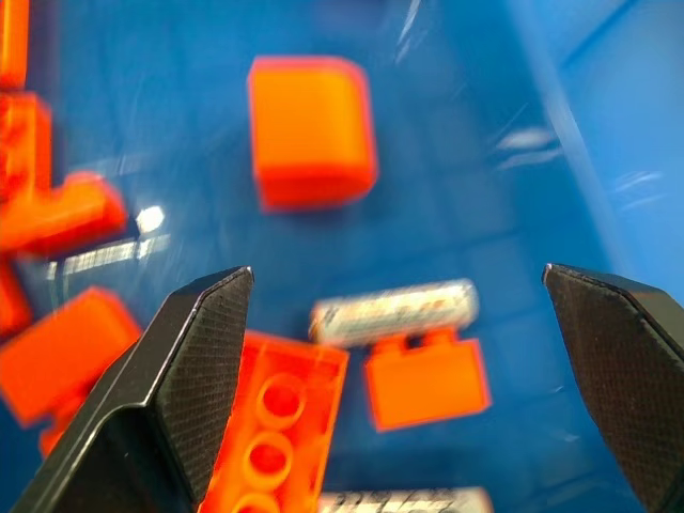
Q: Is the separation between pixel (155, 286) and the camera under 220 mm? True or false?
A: True
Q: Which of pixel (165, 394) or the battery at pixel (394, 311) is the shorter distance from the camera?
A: Pixel (165, 394)
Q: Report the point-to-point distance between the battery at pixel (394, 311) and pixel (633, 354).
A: 67 mm
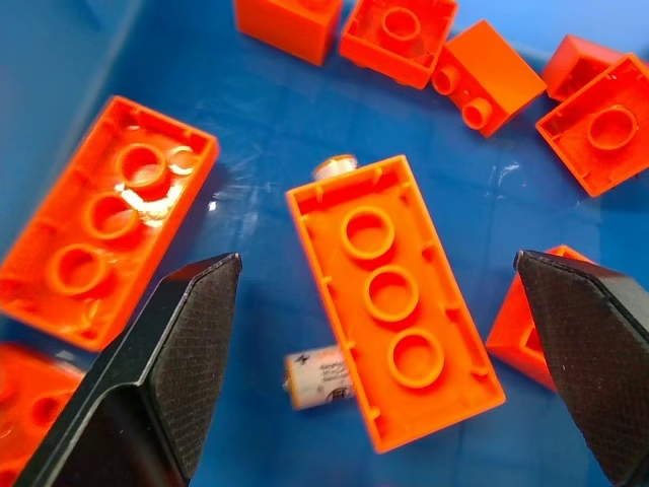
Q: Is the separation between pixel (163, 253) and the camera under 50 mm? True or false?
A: False
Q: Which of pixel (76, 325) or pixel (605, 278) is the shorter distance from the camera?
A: Pixel (605, 278)
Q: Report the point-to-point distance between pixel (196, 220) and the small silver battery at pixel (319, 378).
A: 56 mm
